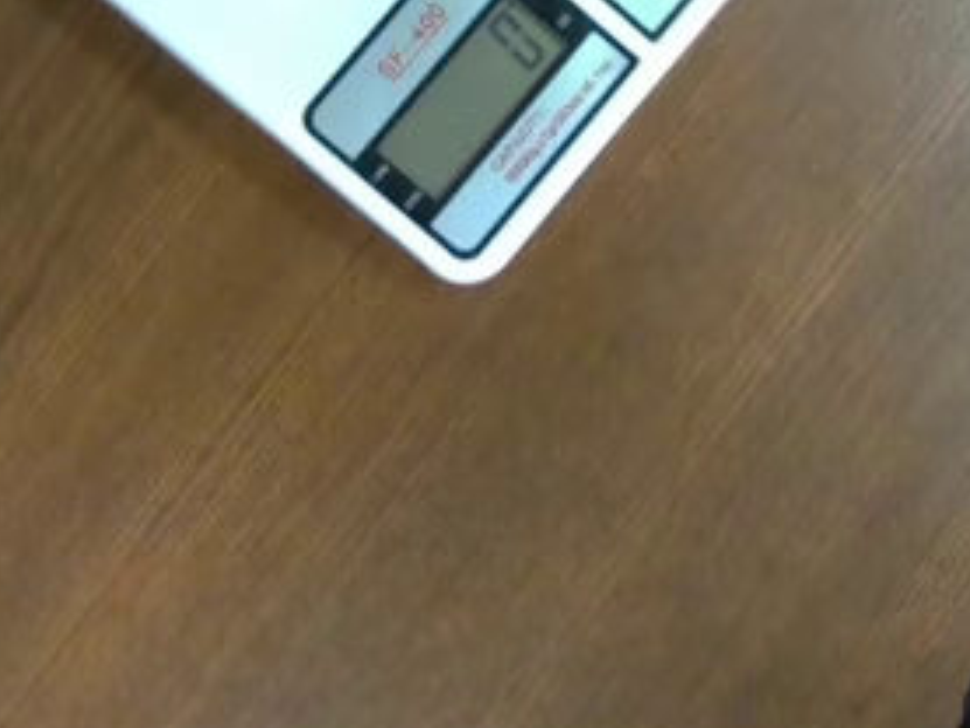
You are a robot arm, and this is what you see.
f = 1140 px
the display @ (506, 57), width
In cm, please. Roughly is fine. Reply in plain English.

In reality, the display @ (506, 57) is 2 centimetres wide.

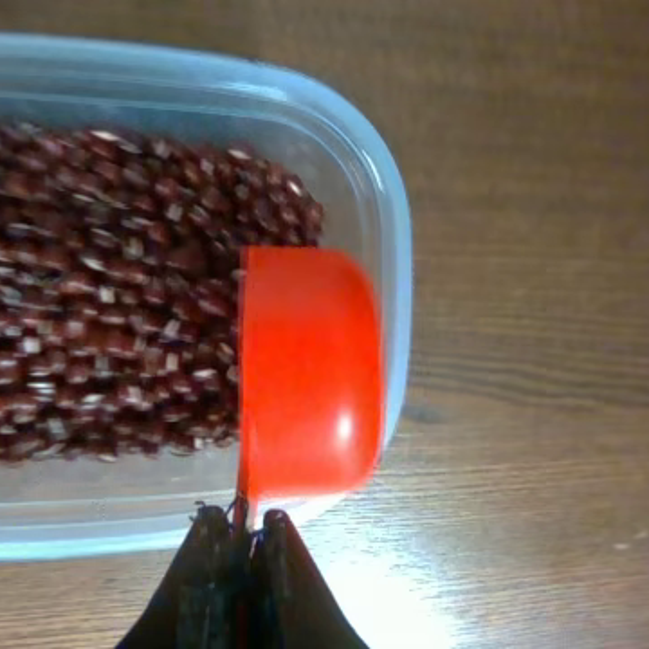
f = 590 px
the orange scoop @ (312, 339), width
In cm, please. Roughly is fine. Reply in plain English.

In reality, the orange scoop @ (312, 339) is 2 centimetres wide.

